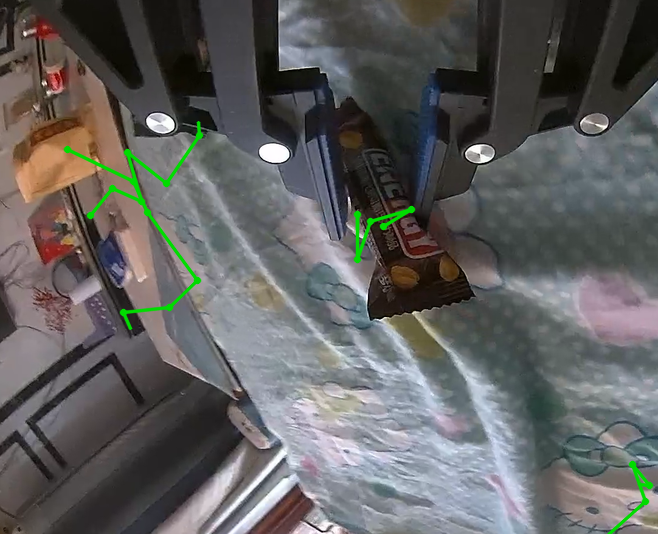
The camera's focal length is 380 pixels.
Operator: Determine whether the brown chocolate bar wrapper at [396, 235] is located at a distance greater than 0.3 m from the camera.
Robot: Nope.
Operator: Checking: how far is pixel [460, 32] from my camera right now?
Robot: Roughly 0.09 m from the viewpoint.
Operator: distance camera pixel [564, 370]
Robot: I'd say 0.11 m.
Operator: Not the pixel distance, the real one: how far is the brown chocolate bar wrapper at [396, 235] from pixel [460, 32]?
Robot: approx 0.07 m
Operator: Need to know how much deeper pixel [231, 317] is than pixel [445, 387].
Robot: Close to 0.13 m.
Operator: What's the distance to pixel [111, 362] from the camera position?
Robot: It's roughly 2.11 m from the lens.
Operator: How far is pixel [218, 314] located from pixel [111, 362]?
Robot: About 2.32 m apart.
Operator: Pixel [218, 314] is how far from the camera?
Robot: About 0.31 m from the camera.
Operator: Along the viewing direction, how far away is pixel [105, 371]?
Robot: It's about 2.08 m away.
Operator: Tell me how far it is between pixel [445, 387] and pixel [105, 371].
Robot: The distance is about 2.53 m.
